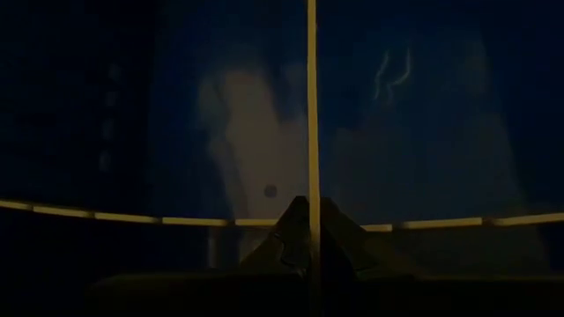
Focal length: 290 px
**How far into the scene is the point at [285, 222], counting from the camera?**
82 millimeters.

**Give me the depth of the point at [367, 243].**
69 millimeters.

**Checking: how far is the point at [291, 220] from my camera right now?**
83 millimeters.

